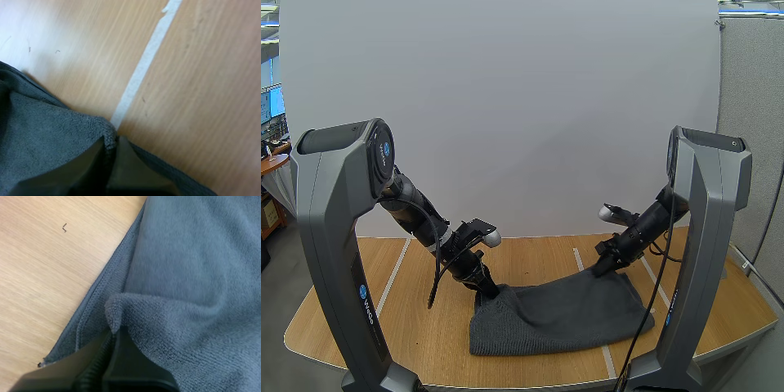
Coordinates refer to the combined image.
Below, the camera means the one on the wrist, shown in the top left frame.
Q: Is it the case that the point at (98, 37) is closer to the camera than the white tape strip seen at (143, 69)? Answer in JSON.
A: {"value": false}
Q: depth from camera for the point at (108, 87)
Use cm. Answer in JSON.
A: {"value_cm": 15.9}
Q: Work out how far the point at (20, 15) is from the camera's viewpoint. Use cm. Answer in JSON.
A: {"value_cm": 27.2}
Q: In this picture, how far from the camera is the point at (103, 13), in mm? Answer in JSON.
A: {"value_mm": 177}
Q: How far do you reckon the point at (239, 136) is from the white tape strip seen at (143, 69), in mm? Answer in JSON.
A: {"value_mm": 89}
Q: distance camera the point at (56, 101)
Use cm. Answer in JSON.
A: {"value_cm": 18.5}
